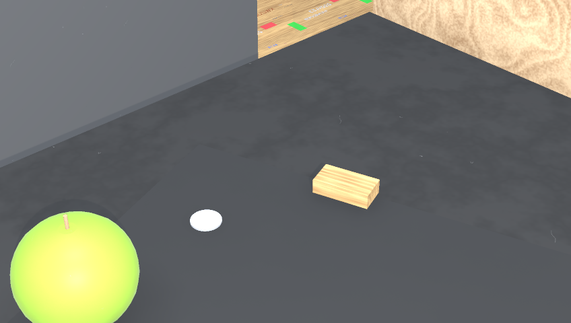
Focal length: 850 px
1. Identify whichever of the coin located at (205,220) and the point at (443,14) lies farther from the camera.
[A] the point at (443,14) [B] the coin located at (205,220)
A
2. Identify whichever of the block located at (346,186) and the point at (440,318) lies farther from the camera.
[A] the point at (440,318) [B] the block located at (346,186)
B
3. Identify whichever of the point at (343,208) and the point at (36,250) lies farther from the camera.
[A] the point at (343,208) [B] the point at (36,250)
A
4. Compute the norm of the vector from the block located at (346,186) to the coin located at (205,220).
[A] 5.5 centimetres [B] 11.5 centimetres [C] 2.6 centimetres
B
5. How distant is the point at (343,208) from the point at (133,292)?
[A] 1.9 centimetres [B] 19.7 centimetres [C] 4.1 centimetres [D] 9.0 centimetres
B
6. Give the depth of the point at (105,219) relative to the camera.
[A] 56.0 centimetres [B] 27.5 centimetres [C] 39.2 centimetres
A
